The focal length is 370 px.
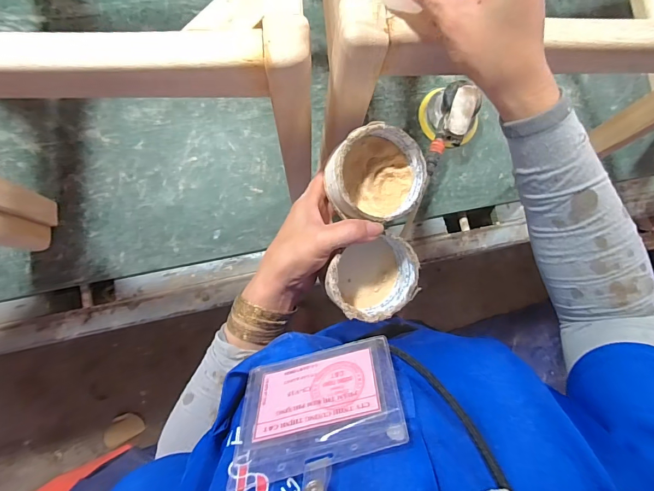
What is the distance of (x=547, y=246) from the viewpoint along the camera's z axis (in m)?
0.29

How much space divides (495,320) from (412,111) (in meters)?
0.94

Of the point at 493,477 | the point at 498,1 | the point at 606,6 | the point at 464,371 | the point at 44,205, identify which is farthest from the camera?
the point at 606,6

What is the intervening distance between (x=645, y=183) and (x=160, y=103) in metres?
1.00

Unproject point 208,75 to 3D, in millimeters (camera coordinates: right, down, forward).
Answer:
(-84, -123, 278)

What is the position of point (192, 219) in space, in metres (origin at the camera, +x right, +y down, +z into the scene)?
(-0.235, -0.046, 0.683)

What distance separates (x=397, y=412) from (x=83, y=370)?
1.45 meters

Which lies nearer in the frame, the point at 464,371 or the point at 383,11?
the point at 464,371

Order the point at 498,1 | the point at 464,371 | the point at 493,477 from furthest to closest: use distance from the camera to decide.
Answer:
the point at 464,371 > the point at 498,1 > the point at 493,477

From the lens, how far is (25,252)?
66.2cm

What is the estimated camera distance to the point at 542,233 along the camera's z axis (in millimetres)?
291

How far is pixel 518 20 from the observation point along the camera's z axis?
0.22 meters

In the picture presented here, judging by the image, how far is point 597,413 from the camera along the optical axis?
0.780 ft

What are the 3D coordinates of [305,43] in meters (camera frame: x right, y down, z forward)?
(-0.014, -0.145, 0.271)

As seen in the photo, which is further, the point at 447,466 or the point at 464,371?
the point at 464,371

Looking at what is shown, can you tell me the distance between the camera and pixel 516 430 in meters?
0.21

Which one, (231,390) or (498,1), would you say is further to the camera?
(231,390)

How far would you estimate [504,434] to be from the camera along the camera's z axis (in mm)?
211

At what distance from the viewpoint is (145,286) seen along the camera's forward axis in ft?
2.19

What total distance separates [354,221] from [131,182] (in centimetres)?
53.2

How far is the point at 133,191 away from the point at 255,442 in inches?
23.08

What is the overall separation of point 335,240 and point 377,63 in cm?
14.4

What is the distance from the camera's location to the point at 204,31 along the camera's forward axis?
0.898 ft
